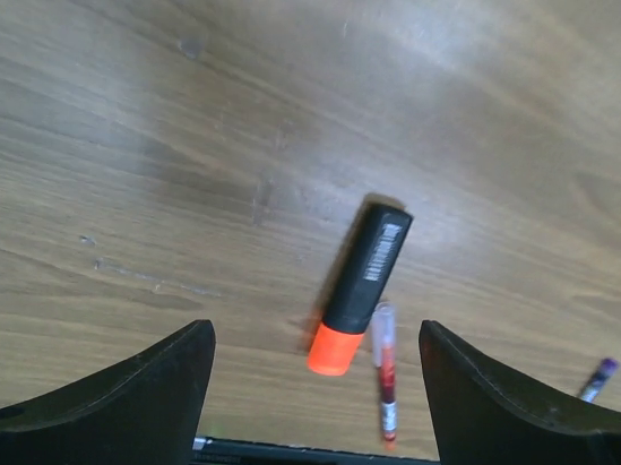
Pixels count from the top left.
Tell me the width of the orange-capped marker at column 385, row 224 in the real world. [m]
0.026 m
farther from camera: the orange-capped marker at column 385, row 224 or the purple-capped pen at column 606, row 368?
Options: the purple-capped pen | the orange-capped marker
the purple-capped pen
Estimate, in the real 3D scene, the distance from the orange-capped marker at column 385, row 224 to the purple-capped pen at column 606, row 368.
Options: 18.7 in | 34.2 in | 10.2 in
10.2 in
